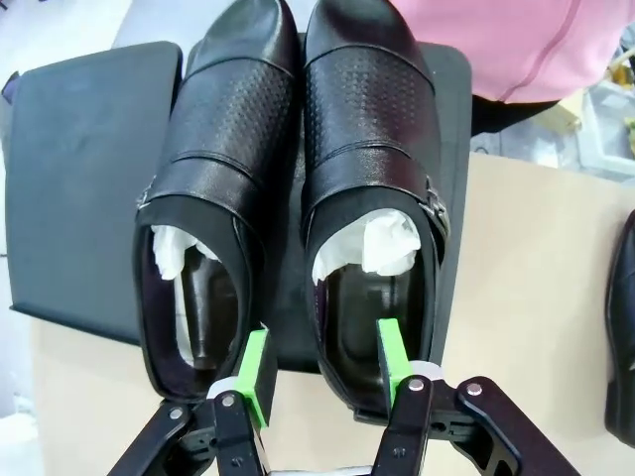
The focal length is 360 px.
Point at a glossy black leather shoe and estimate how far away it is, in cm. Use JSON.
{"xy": [212, 190], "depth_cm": 16.3}
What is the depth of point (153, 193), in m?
0.166
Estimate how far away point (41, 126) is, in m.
0.256
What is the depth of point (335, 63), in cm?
18.6
